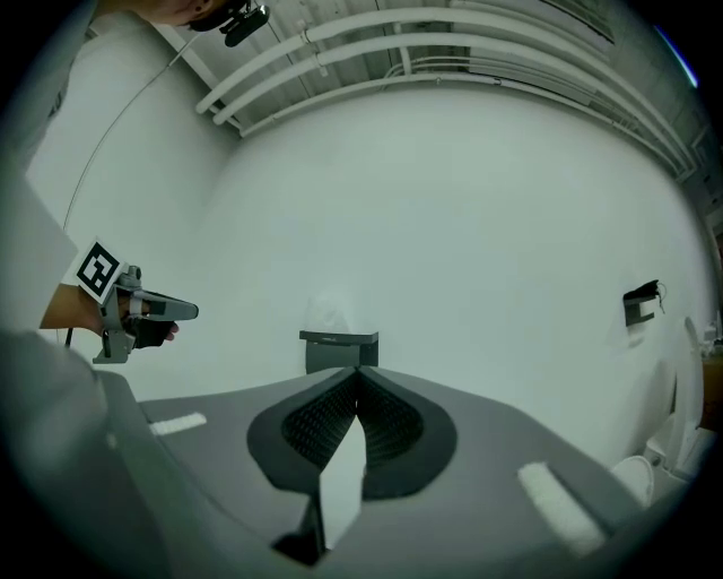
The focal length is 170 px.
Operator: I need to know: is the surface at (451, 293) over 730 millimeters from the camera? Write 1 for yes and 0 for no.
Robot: 0
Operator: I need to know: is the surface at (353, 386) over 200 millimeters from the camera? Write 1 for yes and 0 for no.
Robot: 0
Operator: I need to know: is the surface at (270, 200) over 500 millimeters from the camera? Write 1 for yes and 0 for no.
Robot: 1
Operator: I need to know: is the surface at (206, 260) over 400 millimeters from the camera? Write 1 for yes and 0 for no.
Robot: 1
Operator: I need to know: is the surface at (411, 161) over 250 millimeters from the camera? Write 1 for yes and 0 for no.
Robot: 1
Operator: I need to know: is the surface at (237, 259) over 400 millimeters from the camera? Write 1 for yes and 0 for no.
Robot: 1
